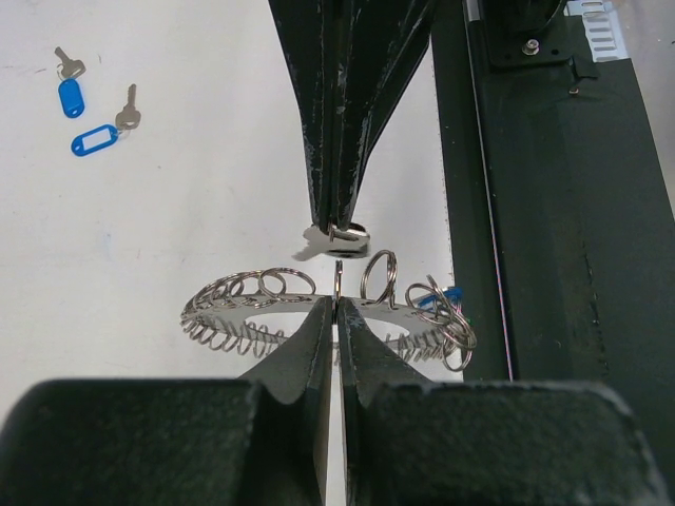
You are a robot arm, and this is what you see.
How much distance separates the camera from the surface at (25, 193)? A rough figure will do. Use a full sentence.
The image puts the surface at (25, 193) at a depth of 0.39 m.
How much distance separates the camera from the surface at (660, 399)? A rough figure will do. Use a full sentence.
The image puts the surface at (660, 399) at a depth of 0.28 m.
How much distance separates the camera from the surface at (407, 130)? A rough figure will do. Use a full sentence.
The image puts the surface at (407, 130) at a depth of 0.37 m.
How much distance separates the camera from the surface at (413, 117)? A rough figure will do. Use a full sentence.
The image puts the surface at (413, 117) at a depth of 0.37 m.
